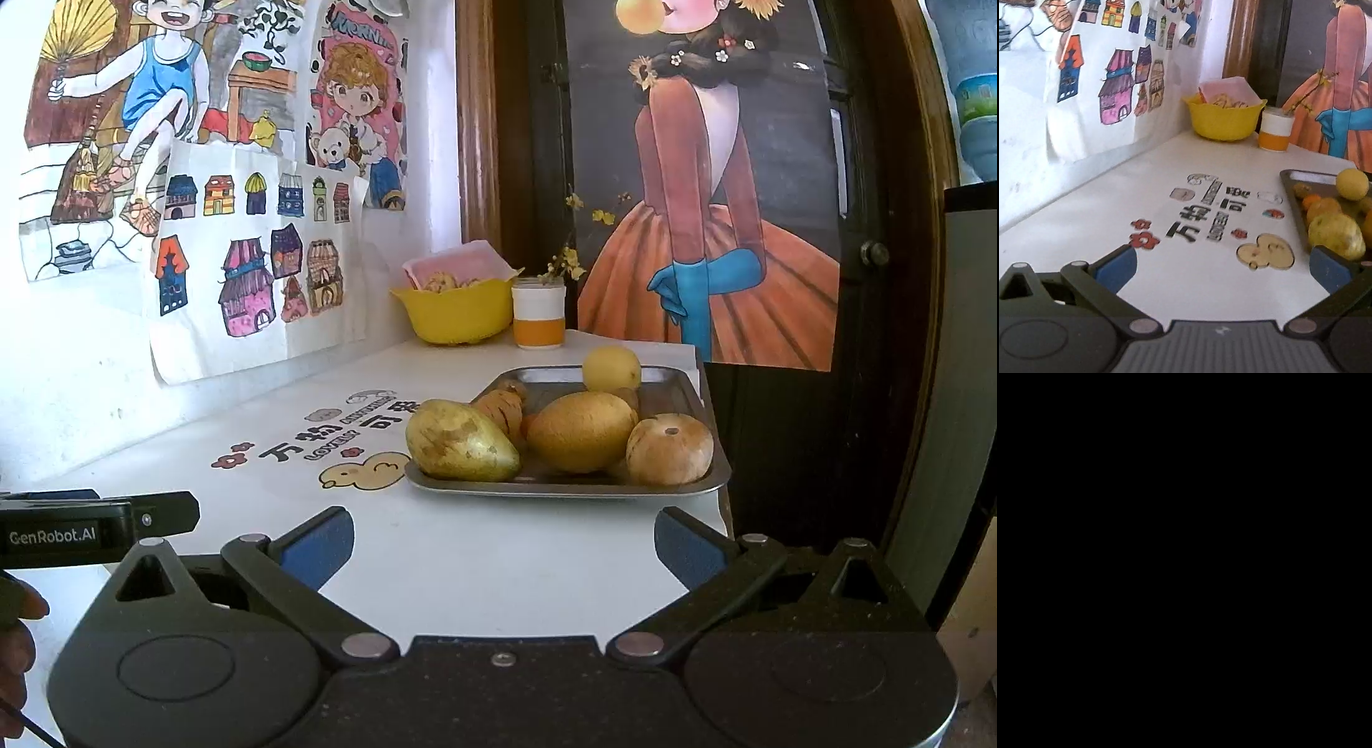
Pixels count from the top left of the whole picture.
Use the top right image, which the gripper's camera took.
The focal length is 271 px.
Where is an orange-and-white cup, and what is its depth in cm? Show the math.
Position in the image: (1276, 133)
Opposite edges: (1260, 126), (1291, 132)
Span in pixels = sqrt((1291 - 1260)**2 + (132 - 126)**2) = 32 px
Real span ~ 7.7 cm
Distance = focal length * real span / span in pixels = 271 * 7.7 / 32 = 65.2 cm
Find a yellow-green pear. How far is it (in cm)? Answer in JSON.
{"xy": [1336, 235], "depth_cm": 23.8}
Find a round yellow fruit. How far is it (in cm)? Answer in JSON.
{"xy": [1352, 184], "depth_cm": 41.3}
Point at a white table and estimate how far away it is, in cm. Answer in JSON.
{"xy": [1133, 206], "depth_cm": 31.6}
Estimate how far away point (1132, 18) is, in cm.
32.8
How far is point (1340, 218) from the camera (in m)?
0.249
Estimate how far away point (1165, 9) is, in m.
0.436
